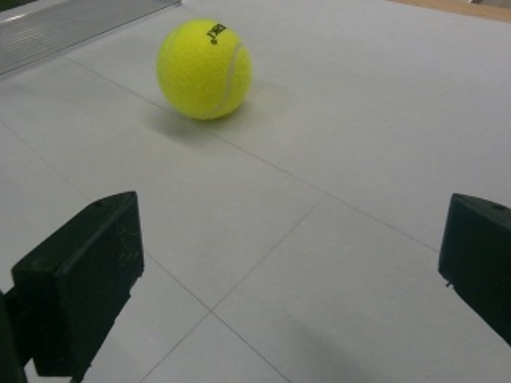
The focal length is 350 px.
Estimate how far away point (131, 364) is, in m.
0.145
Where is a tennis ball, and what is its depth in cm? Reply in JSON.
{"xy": [203, 56], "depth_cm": 21.6}
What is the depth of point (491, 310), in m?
0.081
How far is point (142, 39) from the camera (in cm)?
37.6
